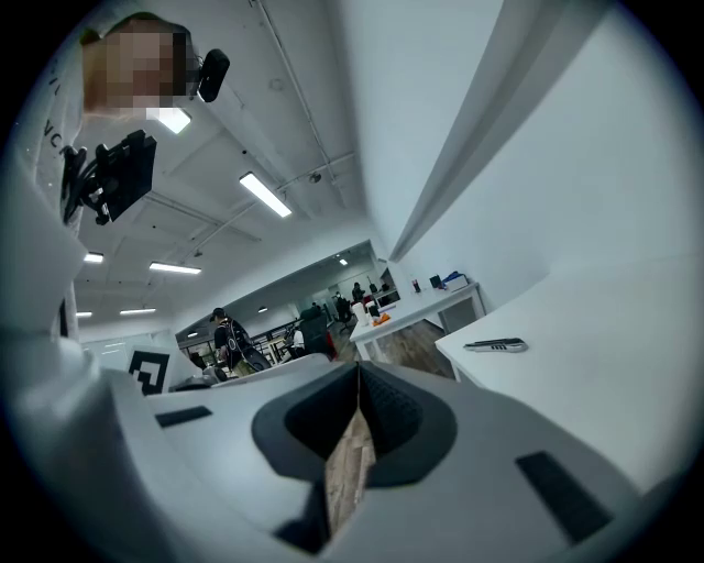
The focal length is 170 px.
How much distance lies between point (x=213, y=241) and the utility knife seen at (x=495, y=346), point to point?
About 5.03 metres.
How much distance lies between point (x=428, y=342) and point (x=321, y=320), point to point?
About 1.55 metres.
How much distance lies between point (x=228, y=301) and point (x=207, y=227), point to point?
About 2.12 metres.
